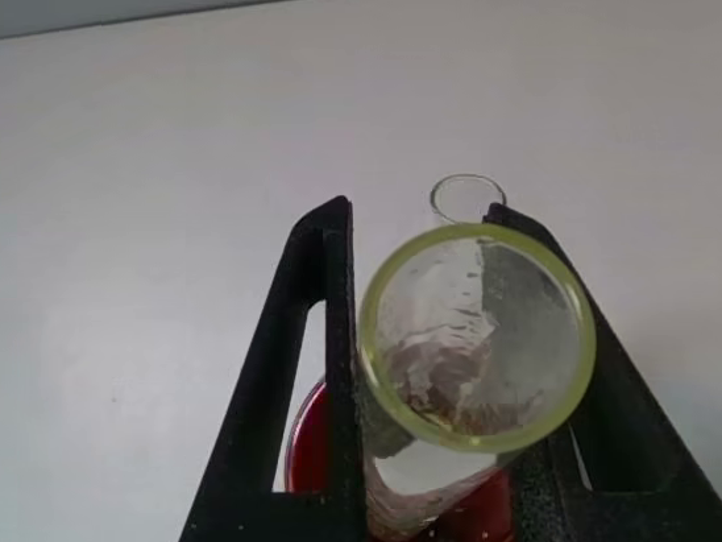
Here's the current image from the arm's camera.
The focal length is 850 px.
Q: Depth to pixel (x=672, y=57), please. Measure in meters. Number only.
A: 0.359
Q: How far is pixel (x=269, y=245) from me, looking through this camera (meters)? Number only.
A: 0.383
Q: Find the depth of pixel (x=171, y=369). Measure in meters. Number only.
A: 0.381
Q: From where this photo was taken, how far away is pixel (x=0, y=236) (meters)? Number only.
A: 0.416
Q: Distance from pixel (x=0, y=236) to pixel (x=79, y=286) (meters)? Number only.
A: 0.053
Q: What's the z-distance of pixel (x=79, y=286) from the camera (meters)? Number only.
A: 0.400
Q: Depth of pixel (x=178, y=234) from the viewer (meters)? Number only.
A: 0.395
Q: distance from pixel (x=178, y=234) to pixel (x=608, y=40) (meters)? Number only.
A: 0.211
